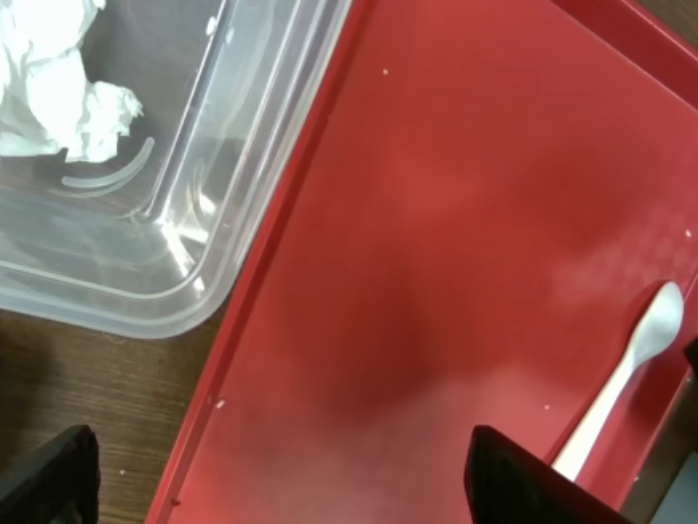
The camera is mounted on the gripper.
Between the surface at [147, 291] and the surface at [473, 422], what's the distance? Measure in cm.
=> 24 centimetres
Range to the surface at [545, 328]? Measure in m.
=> 0.31 metres
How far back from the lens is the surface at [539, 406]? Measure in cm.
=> 33 centimetres
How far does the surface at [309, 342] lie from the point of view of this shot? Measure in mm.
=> 252 millimetres
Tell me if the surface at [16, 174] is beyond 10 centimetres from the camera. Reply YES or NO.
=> YES
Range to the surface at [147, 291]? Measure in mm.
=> 121 millimetres
